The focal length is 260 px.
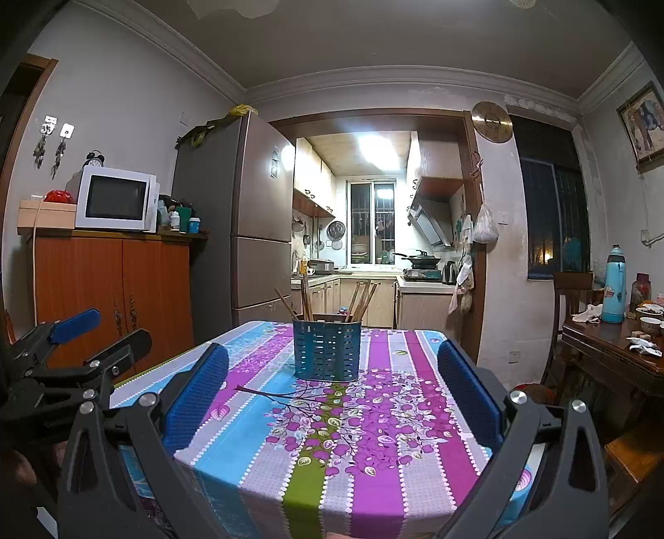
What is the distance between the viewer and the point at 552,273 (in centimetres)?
139.3

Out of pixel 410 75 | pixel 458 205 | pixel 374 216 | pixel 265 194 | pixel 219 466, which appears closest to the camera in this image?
pixel 219 466

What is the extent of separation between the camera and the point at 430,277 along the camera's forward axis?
2.331 meters

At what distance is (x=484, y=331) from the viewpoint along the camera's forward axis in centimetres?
147.0

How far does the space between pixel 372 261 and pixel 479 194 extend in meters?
2.524

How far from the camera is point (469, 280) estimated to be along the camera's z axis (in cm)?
154.2

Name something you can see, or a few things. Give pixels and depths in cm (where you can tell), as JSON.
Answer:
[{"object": "blue slotted utensil holder", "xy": [326, 350], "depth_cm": 51.9}, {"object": "teal bottle", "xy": [613, 285]}, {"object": "wooden table", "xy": [610, 353]}, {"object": "orange cabinet", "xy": [111, 290]}, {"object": "microwave", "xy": [118, 199]}]

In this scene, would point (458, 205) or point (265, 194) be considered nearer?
point (265, 194)

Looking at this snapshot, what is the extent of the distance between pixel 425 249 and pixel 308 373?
3.245 m

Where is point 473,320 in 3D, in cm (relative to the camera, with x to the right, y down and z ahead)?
(98.1, 32.5, 157.0)

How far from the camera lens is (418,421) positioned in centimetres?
36.1

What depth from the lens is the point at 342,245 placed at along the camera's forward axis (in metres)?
3.862

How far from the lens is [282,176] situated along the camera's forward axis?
58.25 inches

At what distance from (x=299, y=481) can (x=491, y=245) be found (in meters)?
1.685

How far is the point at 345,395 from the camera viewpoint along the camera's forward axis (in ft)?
1.523

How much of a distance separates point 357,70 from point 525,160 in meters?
1.491

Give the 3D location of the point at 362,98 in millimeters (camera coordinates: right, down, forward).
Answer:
(224, -1336, 1592)

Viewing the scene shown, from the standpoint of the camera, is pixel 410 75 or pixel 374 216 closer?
pixel 410 75
